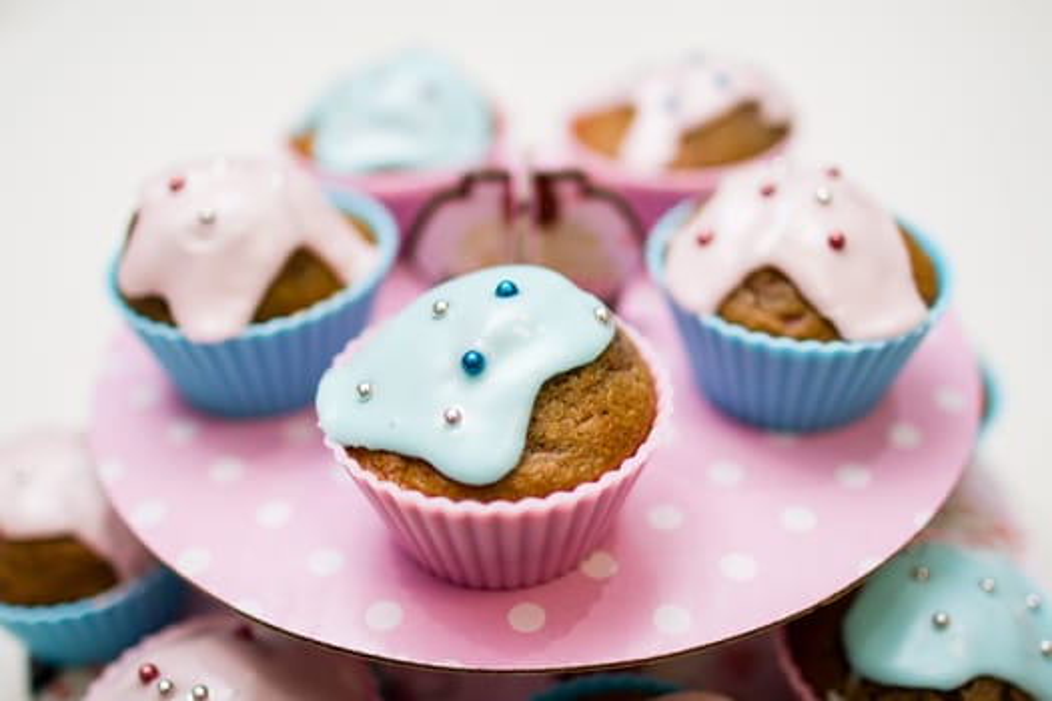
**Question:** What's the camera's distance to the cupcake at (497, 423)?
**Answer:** 35.0 centimeters

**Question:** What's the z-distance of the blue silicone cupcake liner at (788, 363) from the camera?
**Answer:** 39.6 centimeters

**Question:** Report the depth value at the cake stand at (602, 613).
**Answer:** 36.6 centimeters

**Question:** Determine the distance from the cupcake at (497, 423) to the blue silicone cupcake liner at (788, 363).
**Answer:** 8.0 centimeters

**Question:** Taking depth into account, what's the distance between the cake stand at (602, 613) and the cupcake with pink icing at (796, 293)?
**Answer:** 8.6 centimeters

